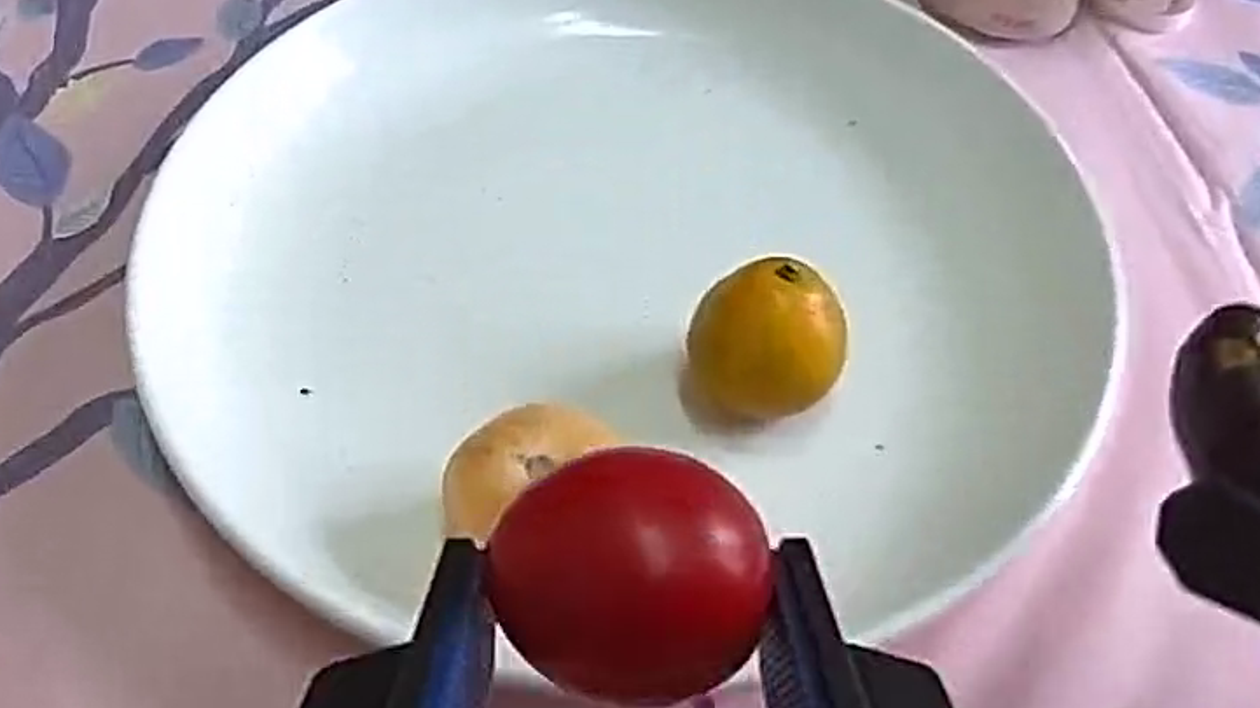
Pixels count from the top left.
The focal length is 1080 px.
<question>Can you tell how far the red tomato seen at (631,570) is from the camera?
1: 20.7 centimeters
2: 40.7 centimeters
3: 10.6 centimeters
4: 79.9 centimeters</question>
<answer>3: 10.6 centimeters</answer>
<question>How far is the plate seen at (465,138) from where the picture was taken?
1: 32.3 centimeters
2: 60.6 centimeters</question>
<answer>1: 32.3 centimeters</answer>
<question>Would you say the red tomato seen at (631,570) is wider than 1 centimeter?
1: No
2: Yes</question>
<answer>2: Yes</answer>
